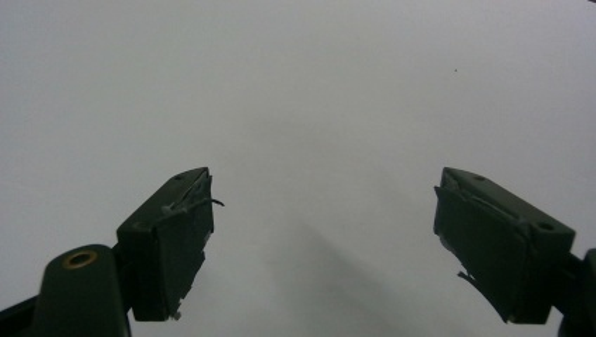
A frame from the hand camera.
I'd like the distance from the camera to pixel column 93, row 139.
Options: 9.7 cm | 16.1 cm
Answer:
16.1 cm
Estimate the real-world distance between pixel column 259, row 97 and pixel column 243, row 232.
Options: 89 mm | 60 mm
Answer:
89 mm
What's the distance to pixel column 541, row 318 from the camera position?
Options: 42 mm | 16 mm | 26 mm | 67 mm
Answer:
67 mm
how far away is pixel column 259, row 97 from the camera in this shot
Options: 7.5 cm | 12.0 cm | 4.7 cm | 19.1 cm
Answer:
19.1 cm
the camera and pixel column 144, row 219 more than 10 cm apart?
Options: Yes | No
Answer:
No
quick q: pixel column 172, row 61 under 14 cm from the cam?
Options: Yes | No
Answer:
No
